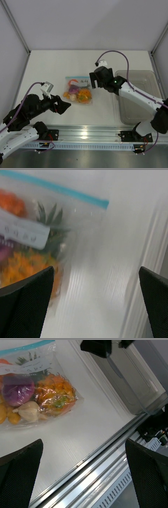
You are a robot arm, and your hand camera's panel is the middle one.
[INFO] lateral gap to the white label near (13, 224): 14.3cm left
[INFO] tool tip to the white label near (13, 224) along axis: 11.7cm
